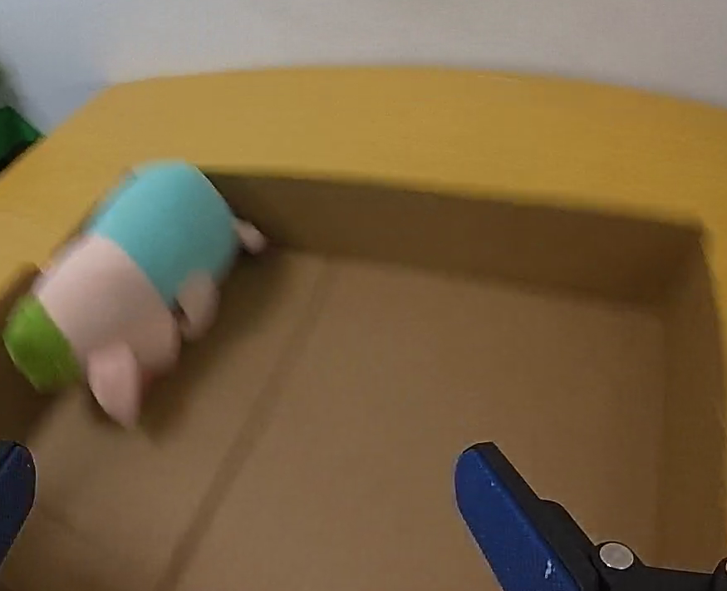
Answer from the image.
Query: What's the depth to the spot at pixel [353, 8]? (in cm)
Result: 66.9
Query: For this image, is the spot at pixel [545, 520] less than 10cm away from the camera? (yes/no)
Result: Yes.
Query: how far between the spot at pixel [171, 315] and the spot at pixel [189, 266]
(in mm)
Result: 35
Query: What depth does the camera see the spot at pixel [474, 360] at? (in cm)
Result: 31.5
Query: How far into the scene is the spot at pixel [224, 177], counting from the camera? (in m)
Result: 0.357
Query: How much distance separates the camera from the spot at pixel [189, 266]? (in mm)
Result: 319
